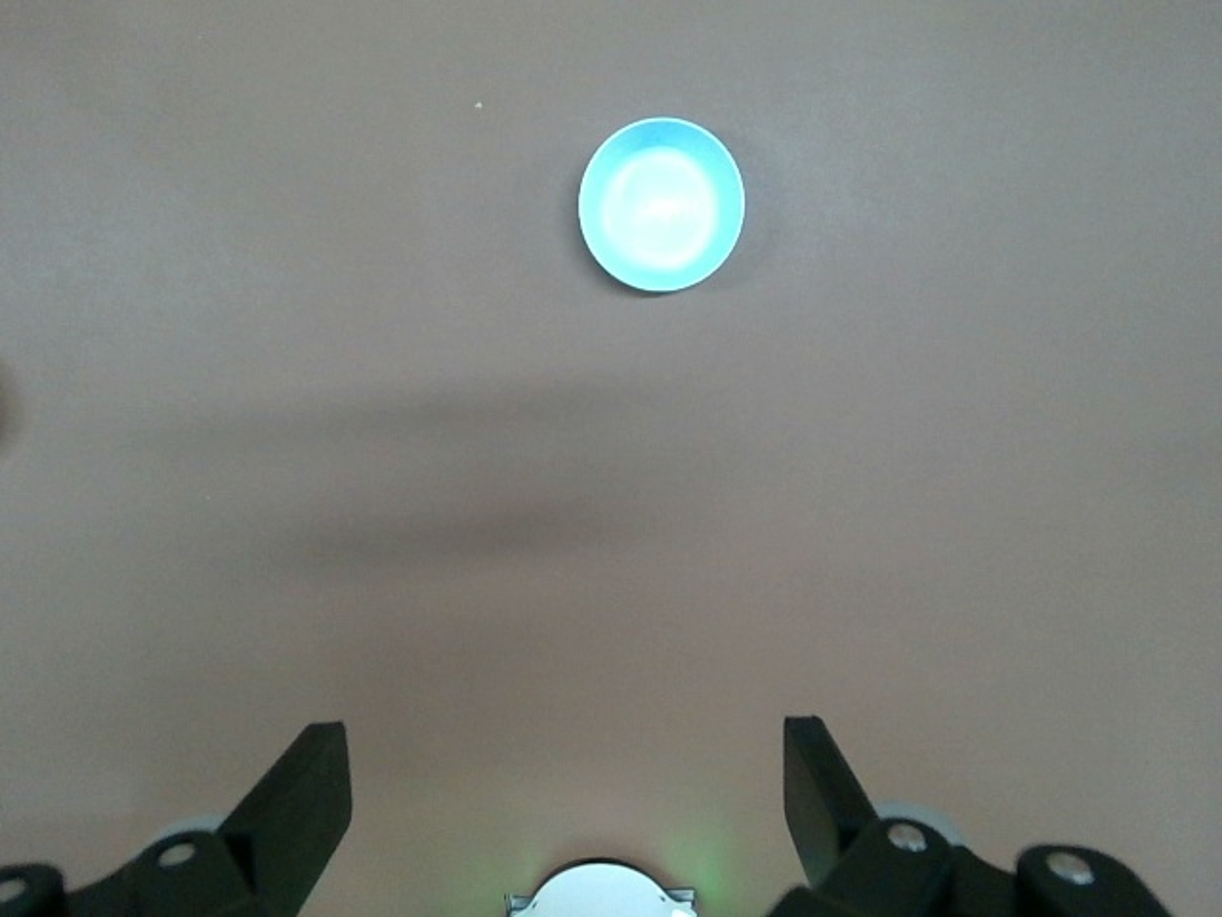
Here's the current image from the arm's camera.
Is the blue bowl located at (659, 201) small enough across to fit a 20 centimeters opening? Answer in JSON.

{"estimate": true}

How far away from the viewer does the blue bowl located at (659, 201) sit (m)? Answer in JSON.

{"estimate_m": 0.566}

